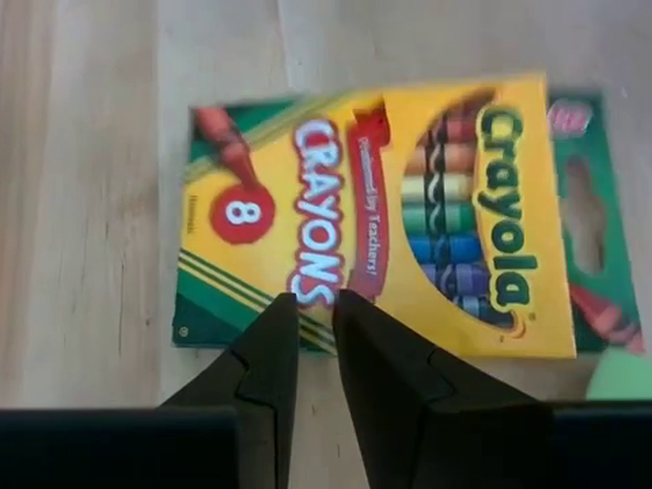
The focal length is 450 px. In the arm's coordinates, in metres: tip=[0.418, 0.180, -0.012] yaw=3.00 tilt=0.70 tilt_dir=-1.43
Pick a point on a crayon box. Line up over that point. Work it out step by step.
Crayon box: pixel (374, 192)
Spot straight below the gripper: (325, 317)
Error right in the image ≈ 0.014 m
Error up in the image ≈ 0.030 m
Image right, in the arm's axes = (cos(yaw), sin(yaw)) = (cos(3.00), sin(3.00)) = (-0.990, 0.141)
Image up, in the arm's axes = (-sin(yaw), cos(yaw)) = (-0.141, -0.990)
Move = error right × image right + error up × image up = 0.014 × (-0.990, 0.141) + 0.030 × (-0.141, -0.990) = (-0.018, -0.028) m
New position = tip + move = (0.418, 0.180) + (-0.018, -0.028) = (0.400, 0.152) m
Length of the move = √((-0.018)² + (-0.028)²) = 0.033 m
Lined up already (within 0.02 m)? 0.033 ≥ 0.02, so no
